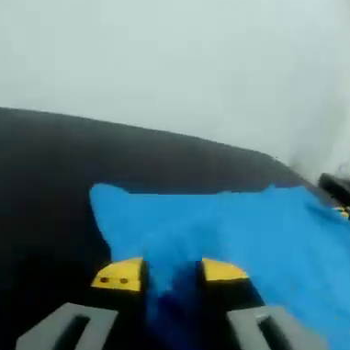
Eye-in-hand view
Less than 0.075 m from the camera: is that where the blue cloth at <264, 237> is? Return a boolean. False
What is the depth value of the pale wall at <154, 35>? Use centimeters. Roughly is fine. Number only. 37
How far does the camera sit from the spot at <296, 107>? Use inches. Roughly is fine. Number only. 25
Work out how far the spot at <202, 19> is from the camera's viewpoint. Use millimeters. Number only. 373
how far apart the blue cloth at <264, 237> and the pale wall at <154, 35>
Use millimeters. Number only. 454
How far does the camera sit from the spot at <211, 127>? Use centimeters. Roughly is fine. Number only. 57
